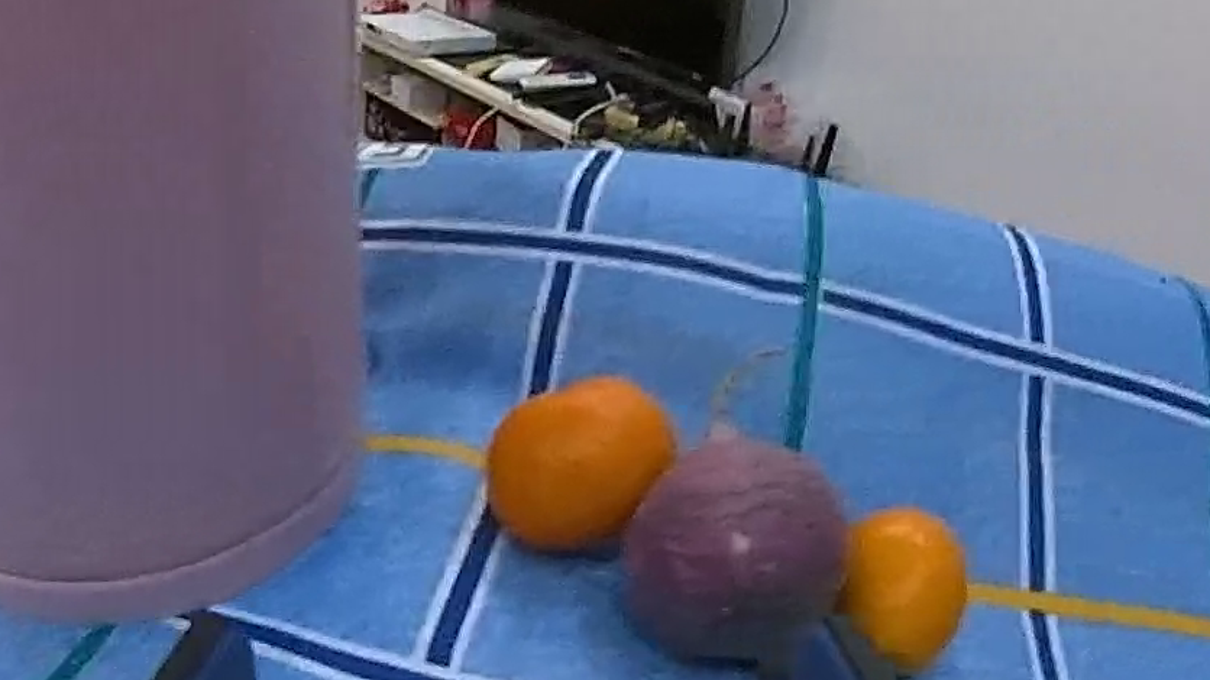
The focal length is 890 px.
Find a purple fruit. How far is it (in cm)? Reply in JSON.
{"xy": [737, 543], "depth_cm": 17.1}
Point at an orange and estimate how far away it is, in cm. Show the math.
Position in the image: (576, 457)
Edges: (516, 537), (630, 382)
Span in pixels = √((630 − 516)² + (537 − 382)²) = 192 px
Real span ≈ 4.6 cm
Depth = focal length × real span / span in pixels = 890 × 4.6 / 192 = 21.3 cm
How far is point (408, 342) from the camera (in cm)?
28.2
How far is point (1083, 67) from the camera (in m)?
1.105
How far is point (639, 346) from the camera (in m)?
0.262
